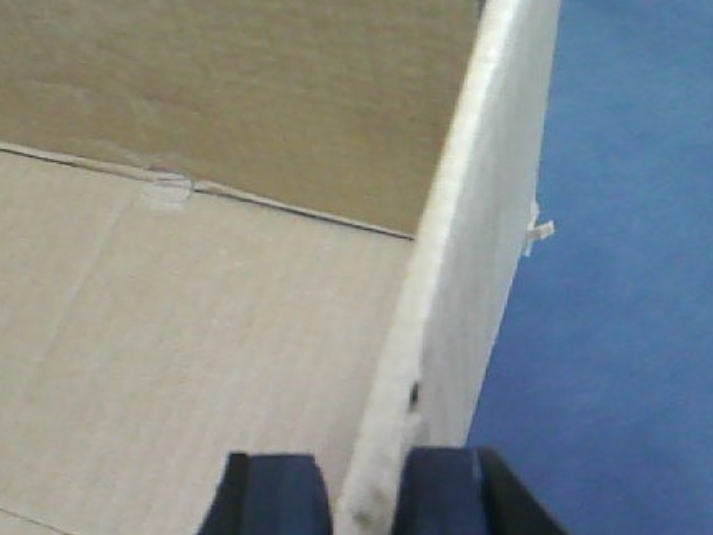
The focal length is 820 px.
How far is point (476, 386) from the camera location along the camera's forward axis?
357 millimetres

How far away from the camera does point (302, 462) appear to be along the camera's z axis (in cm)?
10.2

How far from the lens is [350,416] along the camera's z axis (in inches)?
11.86

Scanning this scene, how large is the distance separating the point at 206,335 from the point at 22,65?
4.84 inches

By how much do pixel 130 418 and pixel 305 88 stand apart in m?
0.14

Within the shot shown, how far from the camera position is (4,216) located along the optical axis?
359mm

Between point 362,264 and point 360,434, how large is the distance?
223mm

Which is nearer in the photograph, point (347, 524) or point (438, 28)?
point (347, 524)

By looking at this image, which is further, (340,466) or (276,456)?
(340,466)

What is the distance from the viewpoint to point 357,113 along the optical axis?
27.5cm

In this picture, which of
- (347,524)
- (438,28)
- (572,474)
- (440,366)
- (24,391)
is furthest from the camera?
(572,474)

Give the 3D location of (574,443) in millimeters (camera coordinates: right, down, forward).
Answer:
(117, 95, 442)

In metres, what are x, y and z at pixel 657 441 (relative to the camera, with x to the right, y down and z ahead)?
(0.164, 0.095, 0.449)

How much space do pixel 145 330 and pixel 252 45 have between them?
125 mm

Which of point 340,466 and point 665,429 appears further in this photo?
point 665,429

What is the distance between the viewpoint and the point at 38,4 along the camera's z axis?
277 millimetres

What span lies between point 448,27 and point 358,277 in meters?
0.13

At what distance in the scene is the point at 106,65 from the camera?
29.6cm

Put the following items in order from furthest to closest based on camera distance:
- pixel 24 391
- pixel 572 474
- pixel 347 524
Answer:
pixel 572 474 > pixel 24 391 > pixel 347 524

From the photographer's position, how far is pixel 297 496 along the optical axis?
0.10m

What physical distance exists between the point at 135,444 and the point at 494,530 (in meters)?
0.24

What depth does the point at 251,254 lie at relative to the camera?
33.3 cm

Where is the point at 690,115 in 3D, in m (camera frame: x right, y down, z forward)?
(0.226, -0.103, 0.564)
